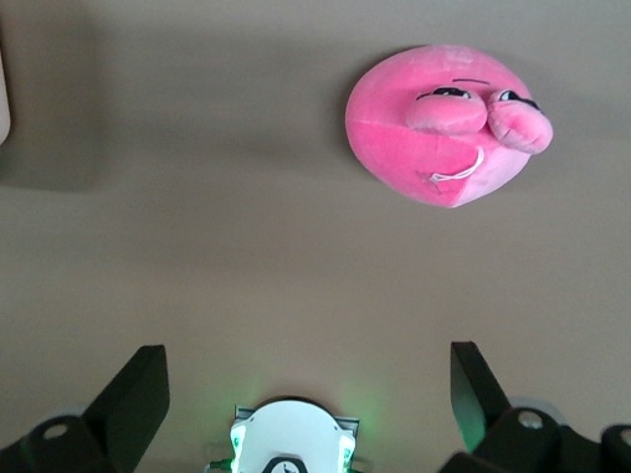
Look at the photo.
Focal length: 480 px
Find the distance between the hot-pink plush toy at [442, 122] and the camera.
The depth of the hot-pink plush toy at [442, 122] is 13.8 in.

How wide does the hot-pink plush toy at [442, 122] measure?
From the image, the width of the hot-pink plush toy at [442, 122] is estimated at 6.1 in.

